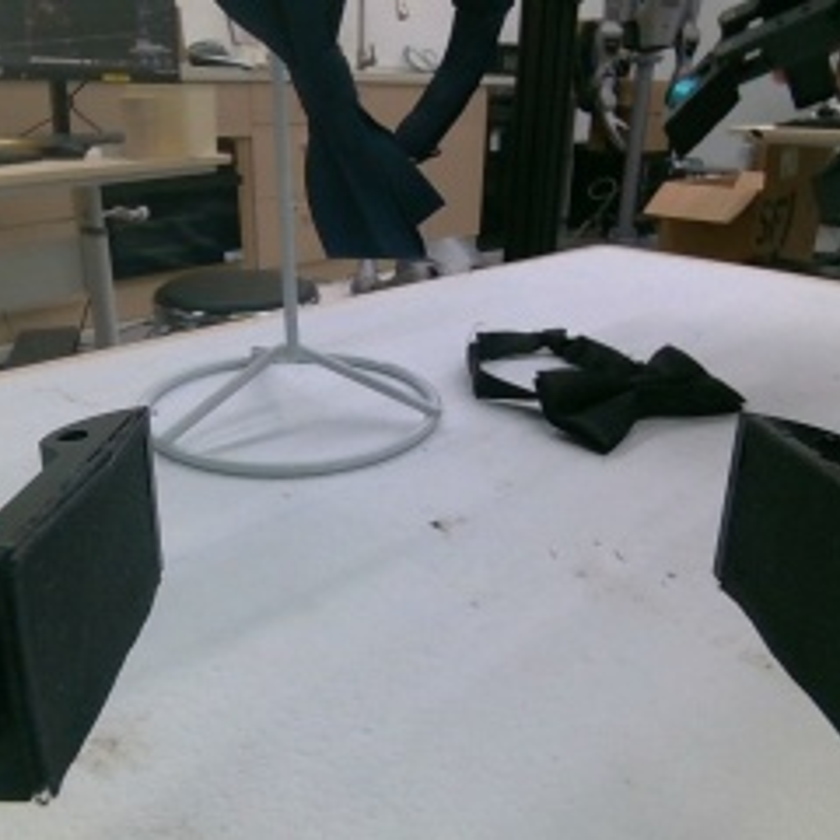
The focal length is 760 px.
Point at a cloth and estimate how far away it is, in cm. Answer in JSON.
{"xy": [596, 393], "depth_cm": 32.5}
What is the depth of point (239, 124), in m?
2.76
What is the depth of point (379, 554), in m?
0.24
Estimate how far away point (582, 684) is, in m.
0.19
